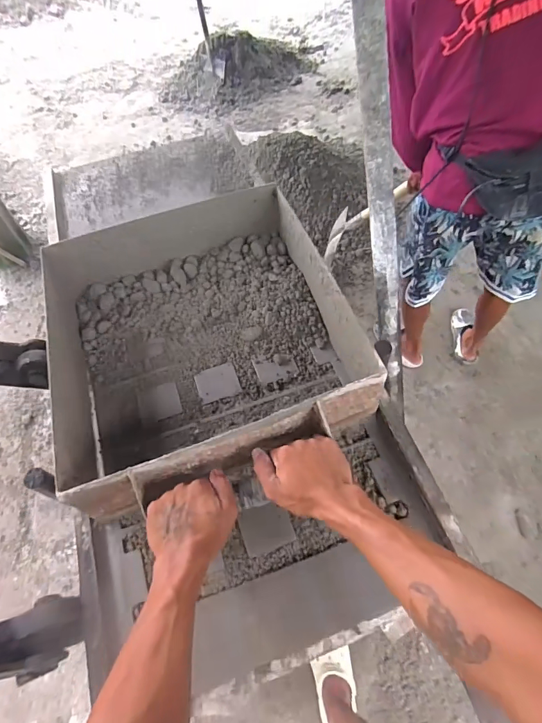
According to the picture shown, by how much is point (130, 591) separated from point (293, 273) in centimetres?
59.5

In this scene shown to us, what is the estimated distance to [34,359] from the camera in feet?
2.354

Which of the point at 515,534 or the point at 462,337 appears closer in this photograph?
the point at 515,534

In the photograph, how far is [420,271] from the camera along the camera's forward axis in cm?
113.0

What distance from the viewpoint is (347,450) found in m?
0.659

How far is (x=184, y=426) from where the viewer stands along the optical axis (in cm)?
71.2

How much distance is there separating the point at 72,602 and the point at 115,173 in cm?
101.7

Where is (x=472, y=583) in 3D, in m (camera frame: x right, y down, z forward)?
(0.172, 0.190, 0.357)

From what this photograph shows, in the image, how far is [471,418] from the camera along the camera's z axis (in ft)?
5.423

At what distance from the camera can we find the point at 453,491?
151.6 cm

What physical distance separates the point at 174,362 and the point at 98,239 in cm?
29.0

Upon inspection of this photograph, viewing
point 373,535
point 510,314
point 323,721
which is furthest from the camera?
point 510,314

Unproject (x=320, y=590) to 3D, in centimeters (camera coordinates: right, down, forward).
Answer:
(6.5, 30.1, 54.9)

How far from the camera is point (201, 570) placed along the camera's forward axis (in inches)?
17.66

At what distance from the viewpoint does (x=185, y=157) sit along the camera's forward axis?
44.98 inches

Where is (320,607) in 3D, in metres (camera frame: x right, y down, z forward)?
(0.064, 0.318, 0.539)

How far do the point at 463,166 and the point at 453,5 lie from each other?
0.287 m

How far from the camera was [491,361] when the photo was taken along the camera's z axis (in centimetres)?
164.5

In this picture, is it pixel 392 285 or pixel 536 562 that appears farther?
pixel 536 562

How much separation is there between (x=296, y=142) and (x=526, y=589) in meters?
2.109

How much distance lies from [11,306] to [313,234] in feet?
5.094

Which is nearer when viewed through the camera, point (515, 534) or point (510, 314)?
point (515, 534)

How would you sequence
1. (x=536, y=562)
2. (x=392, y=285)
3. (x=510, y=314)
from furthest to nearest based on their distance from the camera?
(x=510, y=314)
(x=536, y=562)
(x=392, y=285)
